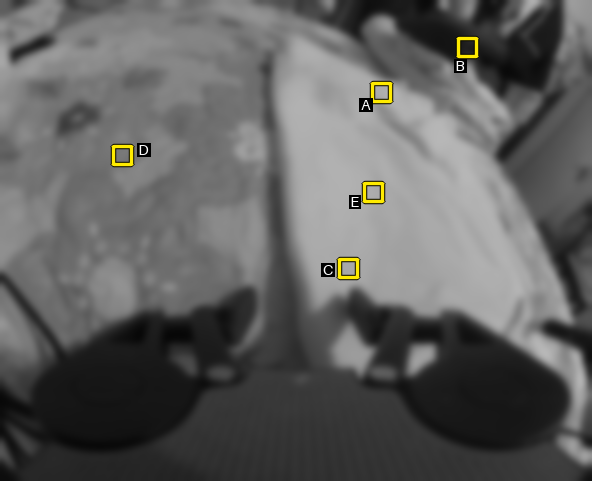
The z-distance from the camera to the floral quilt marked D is 16 cm.
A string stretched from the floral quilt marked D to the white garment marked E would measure 21 cm.
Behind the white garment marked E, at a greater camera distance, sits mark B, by 17 cm.
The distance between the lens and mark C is 18 cm.
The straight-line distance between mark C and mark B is 57 cm.
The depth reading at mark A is 38 cm.
